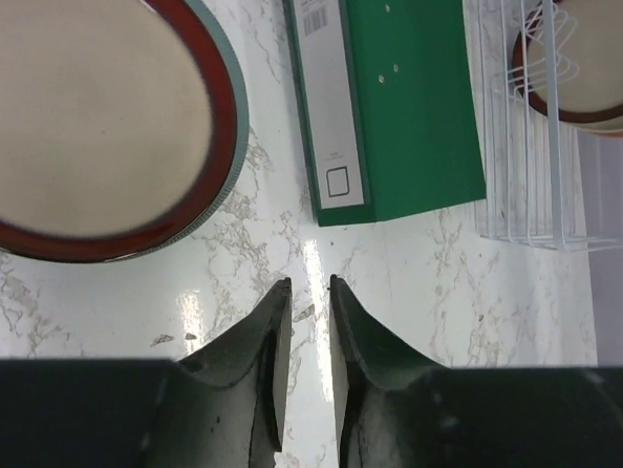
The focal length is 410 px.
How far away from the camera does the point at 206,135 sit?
0.302 meters

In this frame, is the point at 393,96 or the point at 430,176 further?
the point at 430,176

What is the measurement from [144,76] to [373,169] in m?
0.181

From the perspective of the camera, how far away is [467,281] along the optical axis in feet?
1.716

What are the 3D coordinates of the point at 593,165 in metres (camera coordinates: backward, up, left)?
(-0.742, 0.126, -0.515)

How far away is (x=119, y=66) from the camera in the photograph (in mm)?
271

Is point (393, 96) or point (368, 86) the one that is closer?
point (368, 86)

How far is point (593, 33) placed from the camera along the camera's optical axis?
54.1 cm

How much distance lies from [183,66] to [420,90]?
22.6cm

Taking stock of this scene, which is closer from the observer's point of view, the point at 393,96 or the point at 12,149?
the point at 12,149

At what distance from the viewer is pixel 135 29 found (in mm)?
278

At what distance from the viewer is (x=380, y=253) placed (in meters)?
0.435

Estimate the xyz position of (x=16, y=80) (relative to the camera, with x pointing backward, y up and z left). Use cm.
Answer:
(-23.3, 8.8, 16.9)

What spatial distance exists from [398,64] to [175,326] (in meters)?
0.292

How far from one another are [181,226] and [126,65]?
0.113m

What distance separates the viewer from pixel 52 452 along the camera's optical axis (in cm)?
3.0

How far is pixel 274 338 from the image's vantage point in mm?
93

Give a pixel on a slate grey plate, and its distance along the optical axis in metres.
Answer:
(241,119), 0.316 metres
